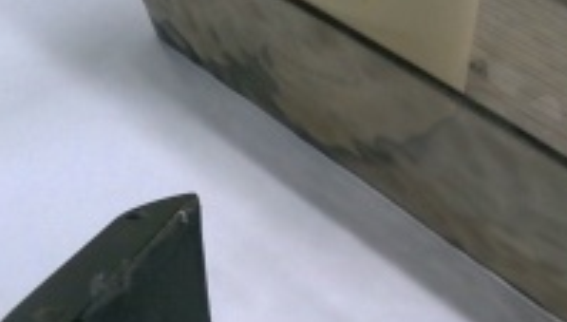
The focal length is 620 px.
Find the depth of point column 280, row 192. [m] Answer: I'd say 0.239 m.
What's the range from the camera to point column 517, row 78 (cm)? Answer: It's 25.6 cm away.
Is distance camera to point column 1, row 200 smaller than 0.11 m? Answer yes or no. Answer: no
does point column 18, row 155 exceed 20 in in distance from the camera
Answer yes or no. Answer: no
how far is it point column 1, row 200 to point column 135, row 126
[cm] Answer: 5.6 cm or so.
